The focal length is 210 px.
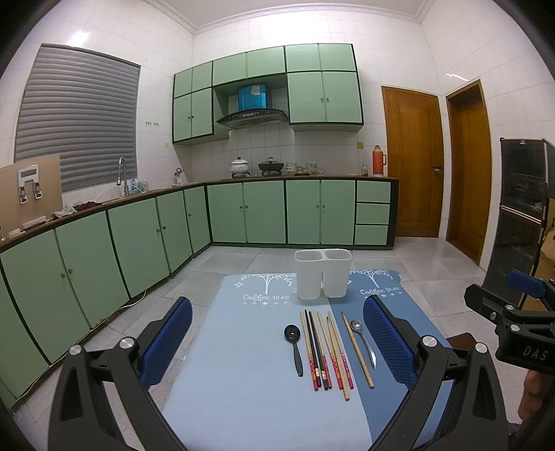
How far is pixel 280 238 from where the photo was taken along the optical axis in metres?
2.37

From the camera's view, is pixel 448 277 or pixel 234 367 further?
pixel 448 277

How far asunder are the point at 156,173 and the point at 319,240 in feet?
6.79

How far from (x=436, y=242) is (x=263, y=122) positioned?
274.7 centimetres

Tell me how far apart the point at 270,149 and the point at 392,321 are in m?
2.77

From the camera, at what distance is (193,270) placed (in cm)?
190.8

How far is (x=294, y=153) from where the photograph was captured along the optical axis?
2.55 meters

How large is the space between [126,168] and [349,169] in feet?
8.46

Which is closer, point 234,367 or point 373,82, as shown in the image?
point 234,367

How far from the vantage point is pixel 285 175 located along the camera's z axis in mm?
2384

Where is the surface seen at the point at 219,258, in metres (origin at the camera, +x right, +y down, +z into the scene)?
(-0.609, 0.243, 2.171)

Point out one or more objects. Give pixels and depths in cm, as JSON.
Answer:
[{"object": "bench", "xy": [243, 382], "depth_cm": 31.7}]

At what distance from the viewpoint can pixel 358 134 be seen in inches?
90.83

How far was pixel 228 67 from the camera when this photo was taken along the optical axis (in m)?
1.94

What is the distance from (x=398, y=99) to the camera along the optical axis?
201.4cm

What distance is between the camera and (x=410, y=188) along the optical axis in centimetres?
235.6

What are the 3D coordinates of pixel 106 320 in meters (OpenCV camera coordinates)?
(-1.223, 0.607, 1.059)

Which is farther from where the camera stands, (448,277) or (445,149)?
(445,149)
